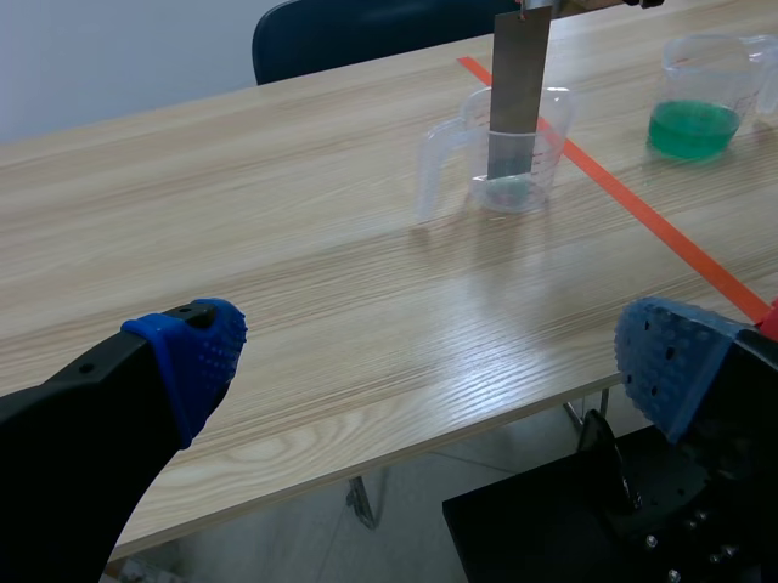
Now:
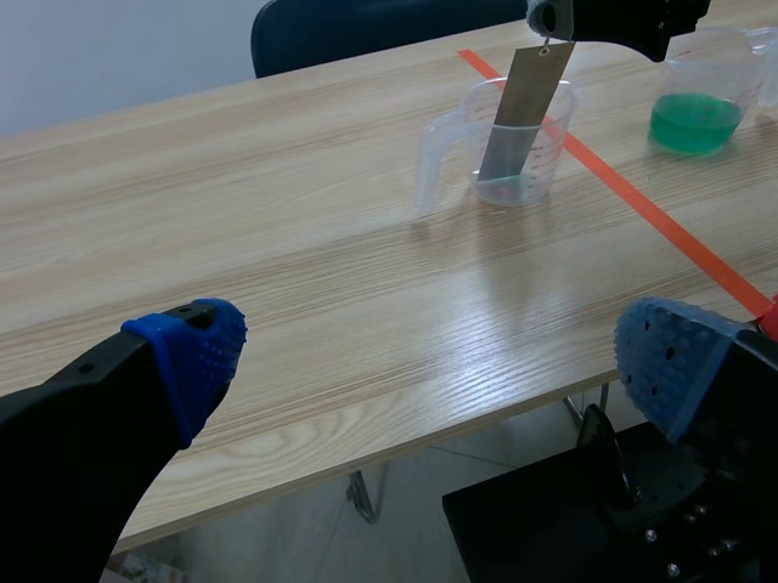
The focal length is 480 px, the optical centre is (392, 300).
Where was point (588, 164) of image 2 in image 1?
[588, 170]
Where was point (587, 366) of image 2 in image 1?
[587, 371]
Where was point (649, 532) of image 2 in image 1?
[650, 538]
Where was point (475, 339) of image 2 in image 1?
[476, 344]
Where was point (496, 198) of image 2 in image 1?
[496, 204]
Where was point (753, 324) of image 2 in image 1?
[753, 326]
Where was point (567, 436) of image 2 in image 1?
[567, 442]
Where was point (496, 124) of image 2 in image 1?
[493, 130]
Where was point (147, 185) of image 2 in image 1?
[149, 191]
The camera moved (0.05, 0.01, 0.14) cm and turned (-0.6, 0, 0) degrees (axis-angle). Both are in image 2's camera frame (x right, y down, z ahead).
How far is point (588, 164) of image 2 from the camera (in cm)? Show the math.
Same point in image 1: (588, 170)
Lens distortion: small
With the camera's turn undone = (588, 170) rotated by (0.6, 0, 0) degrees = (589, 165)
Parallax in x = 589 - 588 = 1 px, too small to triangulate
Depth by eye: about 46.3 cm
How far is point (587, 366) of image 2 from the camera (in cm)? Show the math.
Same point in image 1: (587, 371)
Lens distortion: small
With the camera's turn undone = (587, 371) rotated by (0.6, 0, 0) degrees = (587, 366)
Parallax in x = 587 - 587 = 0 px, too small to triangulate
Depth by eye: about 31.4 cm
